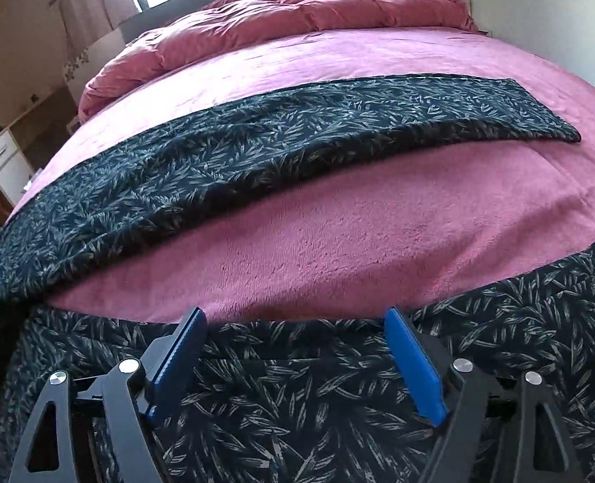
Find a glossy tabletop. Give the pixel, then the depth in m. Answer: no glossy tabletop in this image
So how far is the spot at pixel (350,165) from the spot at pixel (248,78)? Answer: 0.350 meters
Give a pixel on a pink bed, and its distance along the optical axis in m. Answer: (341,229), 0.145 meters
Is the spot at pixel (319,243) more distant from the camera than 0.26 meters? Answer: no
